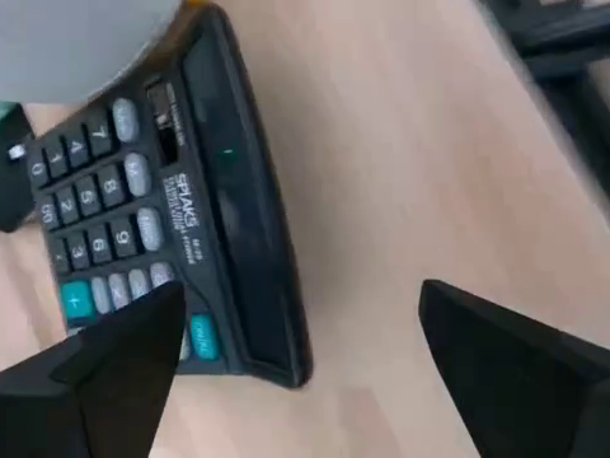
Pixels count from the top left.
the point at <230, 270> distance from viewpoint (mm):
125
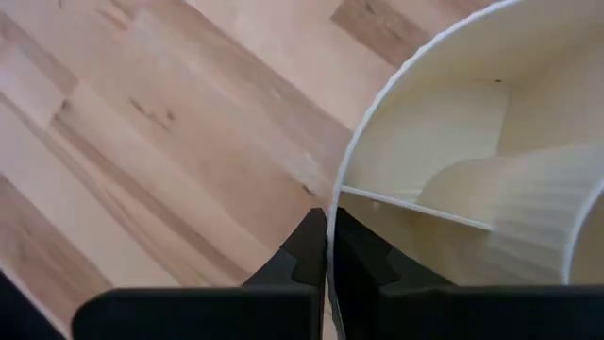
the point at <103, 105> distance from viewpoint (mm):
204
